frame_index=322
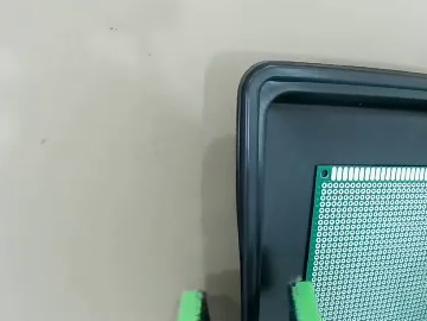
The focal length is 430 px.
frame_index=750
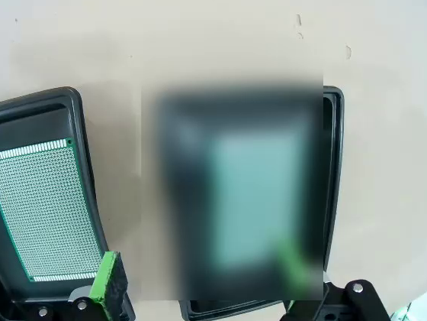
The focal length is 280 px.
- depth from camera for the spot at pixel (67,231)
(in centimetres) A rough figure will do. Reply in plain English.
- About 19 centimetres from the camera.
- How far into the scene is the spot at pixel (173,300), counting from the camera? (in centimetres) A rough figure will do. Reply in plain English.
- Around 23 centimetres.
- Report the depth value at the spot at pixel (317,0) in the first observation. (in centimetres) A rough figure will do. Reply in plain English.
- Roughly 15 centimetres from the viewpoint.
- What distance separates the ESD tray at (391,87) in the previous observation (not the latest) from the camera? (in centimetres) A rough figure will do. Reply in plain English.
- 13 centimetres from the camera.
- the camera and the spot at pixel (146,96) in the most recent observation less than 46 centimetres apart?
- yes
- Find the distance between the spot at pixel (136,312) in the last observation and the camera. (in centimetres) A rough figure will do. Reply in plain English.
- Somewhere near 23 centimetres.
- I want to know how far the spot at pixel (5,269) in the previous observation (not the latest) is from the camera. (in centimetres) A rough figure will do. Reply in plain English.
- Maybe 15 centimetres.
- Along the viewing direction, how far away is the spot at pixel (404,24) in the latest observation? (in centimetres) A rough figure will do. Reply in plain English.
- Maybe 23 centimetres.
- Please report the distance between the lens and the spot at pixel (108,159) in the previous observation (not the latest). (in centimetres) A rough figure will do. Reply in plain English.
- Estimated at 15 centimetres.
